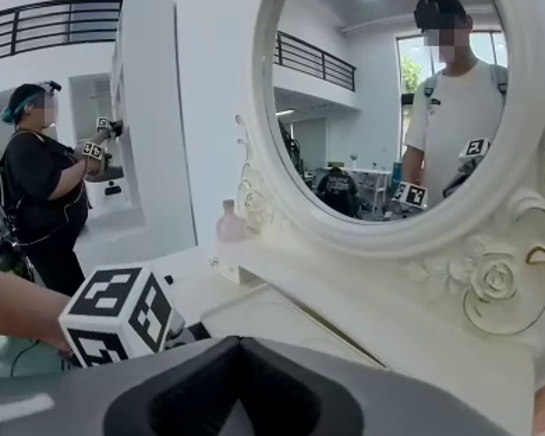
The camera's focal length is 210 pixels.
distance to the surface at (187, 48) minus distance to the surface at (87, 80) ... -118.1 centimeters.
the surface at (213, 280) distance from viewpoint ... 52.6 centimeters.
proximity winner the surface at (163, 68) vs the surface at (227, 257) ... The surface at (227, 257).
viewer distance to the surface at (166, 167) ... 91.5 centimeters.
